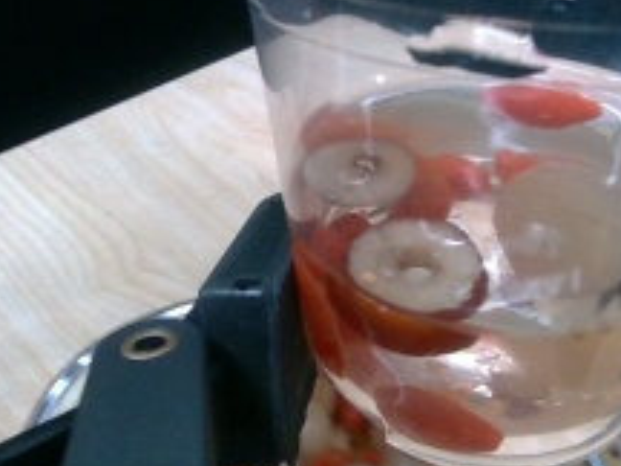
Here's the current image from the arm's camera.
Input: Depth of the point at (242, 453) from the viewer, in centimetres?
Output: 8.2
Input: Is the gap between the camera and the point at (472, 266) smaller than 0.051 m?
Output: No
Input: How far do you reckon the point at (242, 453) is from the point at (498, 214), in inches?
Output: 1.7
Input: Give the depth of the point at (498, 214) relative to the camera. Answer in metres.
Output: 0.065
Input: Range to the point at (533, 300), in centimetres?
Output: 6.6
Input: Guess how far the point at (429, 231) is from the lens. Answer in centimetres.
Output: 6.8
